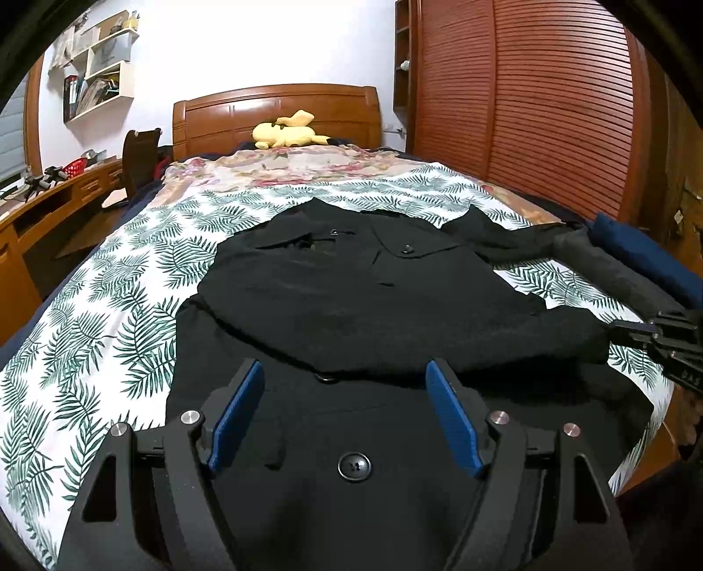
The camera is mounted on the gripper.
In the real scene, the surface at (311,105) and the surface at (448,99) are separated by 90.3 cm, point to point.
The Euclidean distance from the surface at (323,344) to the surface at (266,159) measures 132.6 cm.
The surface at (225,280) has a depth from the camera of 33.9 cm.
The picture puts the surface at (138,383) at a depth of 21.8 cm.
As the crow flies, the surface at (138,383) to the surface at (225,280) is 17.8 cm.
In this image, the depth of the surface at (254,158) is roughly 126.4 cm.
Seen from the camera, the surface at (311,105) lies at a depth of 148.3 cm.
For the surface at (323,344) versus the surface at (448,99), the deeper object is the surface at (448,99).
